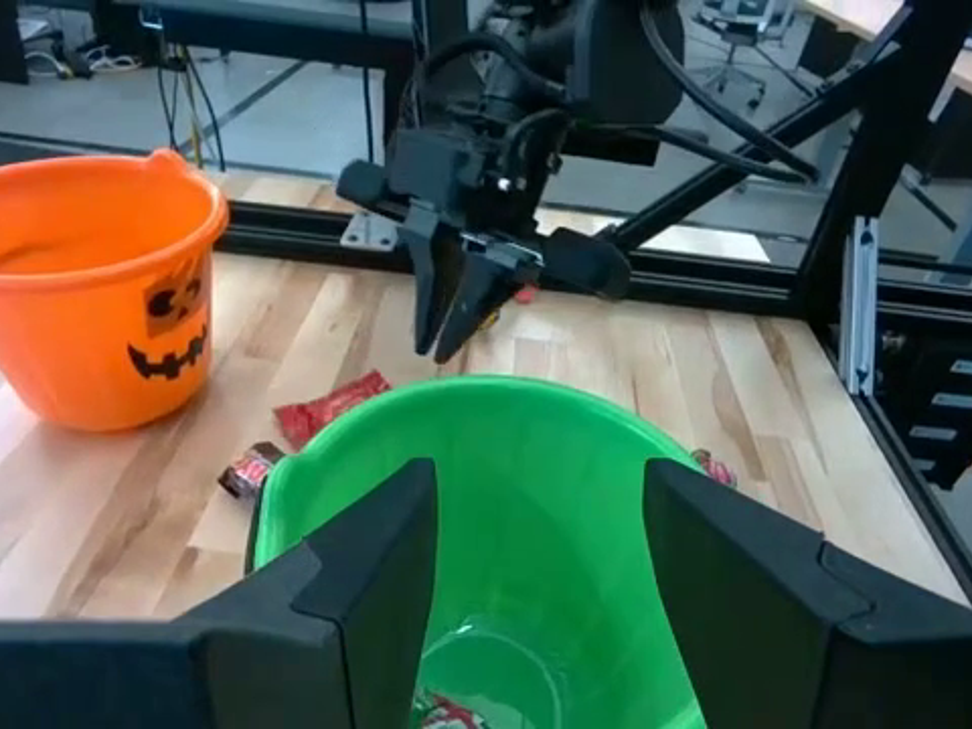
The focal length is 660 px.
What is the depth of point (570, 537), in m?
0.307
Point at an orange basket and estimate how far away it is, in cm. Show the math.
Location: (61, 244)
Edges: (53, 161), (74, 425)
Span in pixels = √((74 - 53)² + (425 - 161)²) = 265 px
Physical span ≈ 17.4 cm
Distance from the camera = focal length × physical span / span in pixels = 660 × 17.4 / 265 = 43.3 cm
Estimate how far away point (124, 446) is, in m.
0.411
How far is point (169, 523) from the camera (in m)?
0.369
